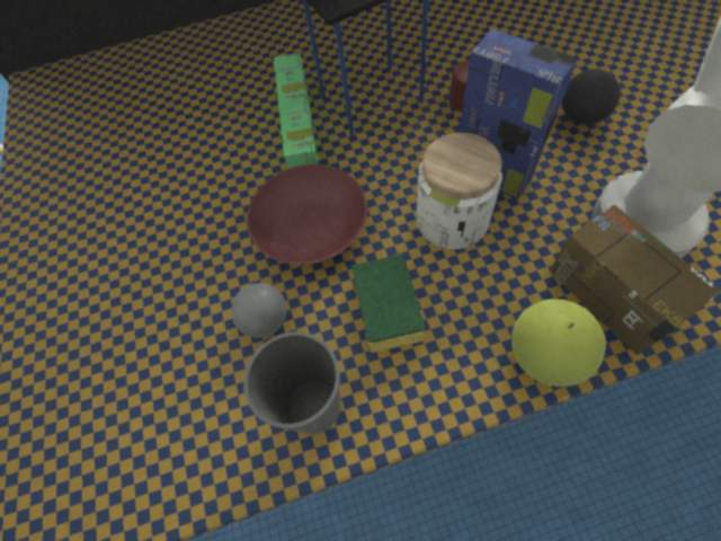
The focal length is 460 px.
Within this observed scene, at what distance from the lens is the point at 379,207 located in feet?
1.855

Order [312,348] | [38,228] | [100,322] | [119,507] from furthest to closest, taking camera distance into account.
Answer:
[38,228]
[100,322]
[119,507]
[312,348]

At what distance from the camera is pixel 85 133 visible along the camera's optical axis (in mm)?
672

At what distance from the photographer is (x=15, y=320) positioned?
531 millimetres

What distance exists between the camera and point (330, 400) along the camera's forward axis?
35.3 cm

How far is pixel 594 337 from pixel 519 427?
96.6 cm

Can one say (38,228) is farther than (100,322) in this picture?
Yes

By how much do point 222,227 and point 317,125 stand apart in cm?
19.9

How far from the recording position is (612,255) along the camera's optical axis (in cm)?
42.7

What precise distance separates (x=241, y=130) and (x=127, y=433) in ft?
1.360

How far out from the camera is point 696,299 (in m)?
0.400

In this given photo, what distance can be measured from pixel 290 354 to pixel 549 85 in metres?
0.335

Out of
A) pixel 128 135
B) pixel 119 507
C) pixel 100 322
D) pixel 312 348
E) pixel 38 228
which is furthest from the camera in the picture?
pixel 128 135

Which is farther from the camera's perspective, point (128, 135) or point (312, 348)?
point (128, 135)

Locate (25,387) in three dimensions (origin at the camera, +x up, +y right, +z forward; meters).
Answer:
(-0.125, -0.360, 0.491)

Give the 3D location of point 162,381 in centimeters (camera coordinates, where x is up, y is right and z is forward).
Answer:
(-11.7, -20.8, 48.2)

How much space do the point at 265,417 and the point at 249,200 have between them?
0.320 metres

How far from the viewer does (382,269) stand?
483 millimetres

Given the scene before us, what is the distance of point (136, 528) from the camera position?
0.417 m

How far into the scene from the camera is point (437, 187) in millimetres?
446

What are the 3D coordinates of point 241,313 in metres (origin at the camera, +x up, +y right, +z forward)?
(-0.043, -0.118, 0.455)

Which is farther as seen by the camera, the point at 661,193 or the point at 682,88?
the point at 682,88

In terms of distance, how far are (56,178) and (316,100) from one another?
37.7cm
